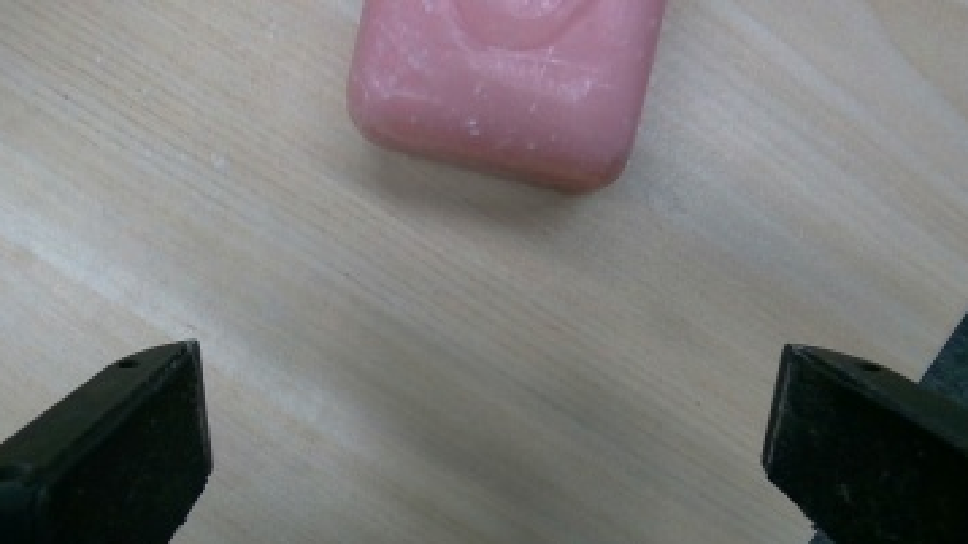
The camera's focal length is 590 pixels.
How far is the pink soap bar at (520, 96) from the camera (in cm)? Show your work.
Real size ≈ 5.3 cm
Opposite edges: (347, 96), (644, 96)
Size in pixels = 644 - 347 = 297 px
Depth = focal length * real size / size in pixels = 590 * 5.3 / 297 = 10.5 cm
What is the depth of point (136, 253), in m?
0.134
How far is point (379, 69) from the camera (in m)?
0.102
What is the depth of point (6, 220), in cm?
13.4
